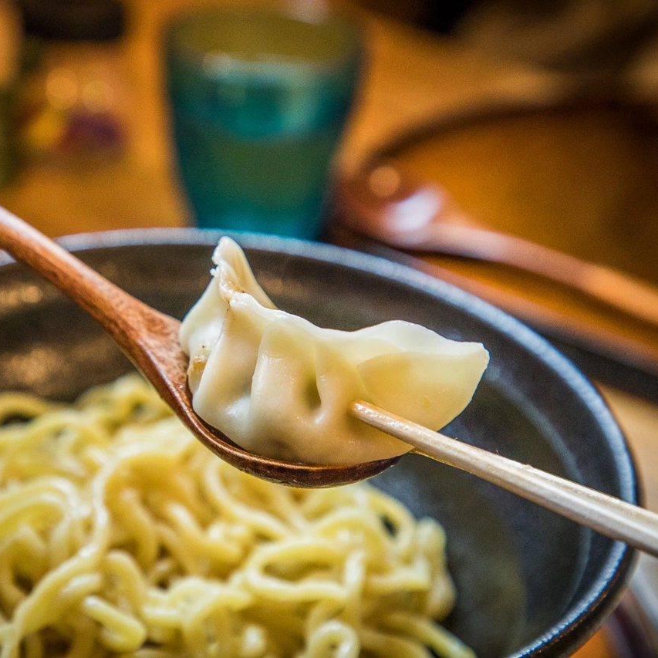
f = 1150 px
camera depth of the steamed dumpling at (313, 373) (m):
0.279
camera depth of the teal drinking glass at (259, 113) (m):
0.429
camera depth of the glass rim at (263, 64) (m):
0.457
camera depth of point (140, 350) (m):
0.289
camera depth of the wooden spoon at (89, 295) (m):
0.293
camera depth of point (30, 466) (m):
0.349
